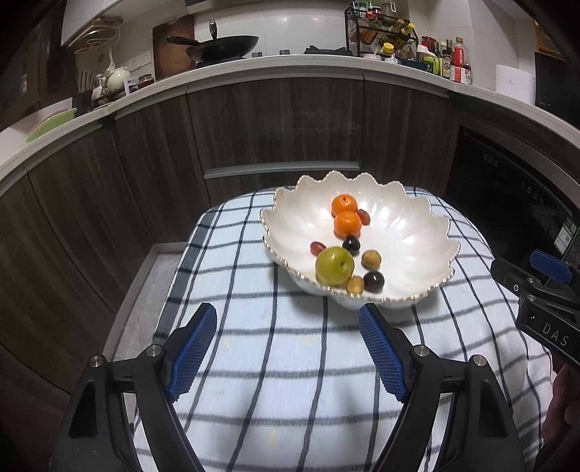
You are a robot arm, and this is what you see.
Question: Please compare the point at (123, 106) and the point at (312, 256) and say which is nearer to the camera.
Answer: The point at (312, 256).

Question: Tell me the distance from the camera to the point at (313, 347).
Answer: Around 222mm.

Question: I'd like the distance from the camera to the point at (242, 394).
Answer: Around 183mm.

